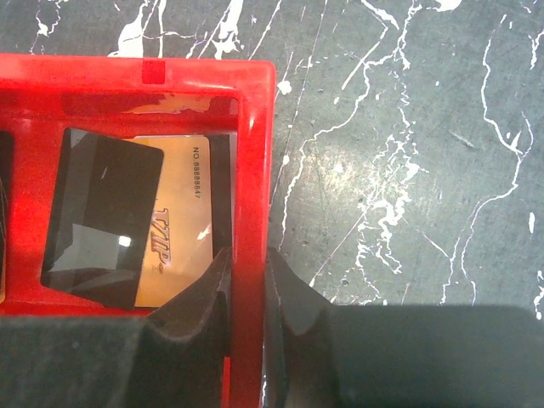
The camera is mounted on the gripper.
Quick check: how far is the surface at x=529, y=226 from the surface at x=243, y=169 in millimeters? No need to be exact.
About 164 mm

Quick one: depth of the surface at x=84, y=167 in millimeters? No need to be exact.
About 180 mm

dist the surface at x=228, y=283 to the surface at x=42, y=183 in millimeters? No need to be exact.
About 132 mm

Please report the distance between the lens and the surface at x=42, y=183. Report lengths in millimeters. No need to be exact.
About 182 mm

